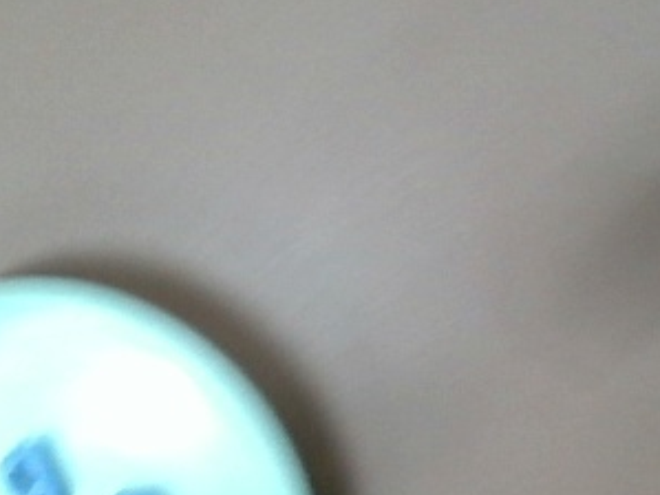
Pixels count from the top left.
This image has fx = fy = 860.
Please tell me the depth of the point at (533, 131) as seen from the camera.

It's roughly 28.0 cm from the lens.

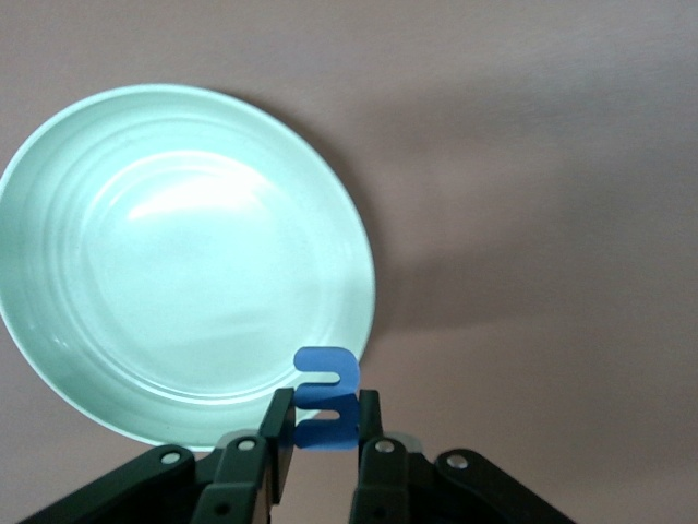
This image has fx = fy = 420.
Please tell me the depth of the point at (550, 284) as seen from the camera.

It's roughly 24.2 cm from the lens.

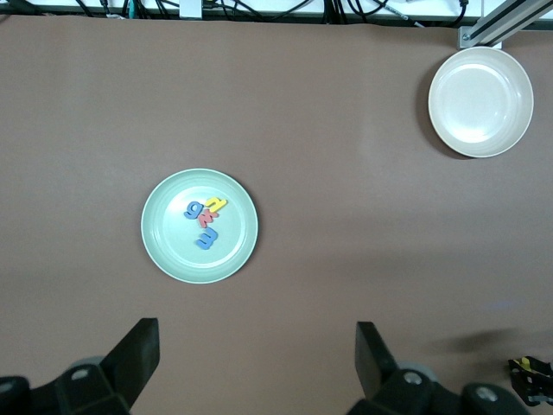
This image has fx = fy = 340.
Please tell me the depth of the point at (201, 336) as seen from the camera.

It's roughly 61.1 cm from the lens.

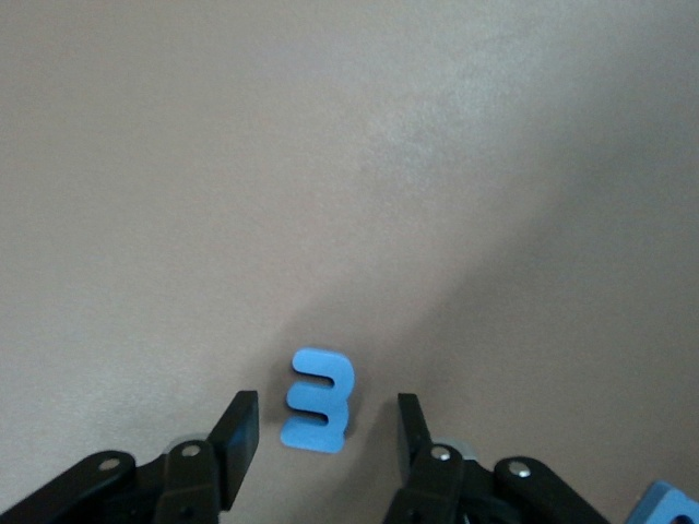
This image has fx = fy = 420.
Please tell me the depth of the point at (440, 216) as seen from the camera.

It's roughly 16.9 cm from the lens.

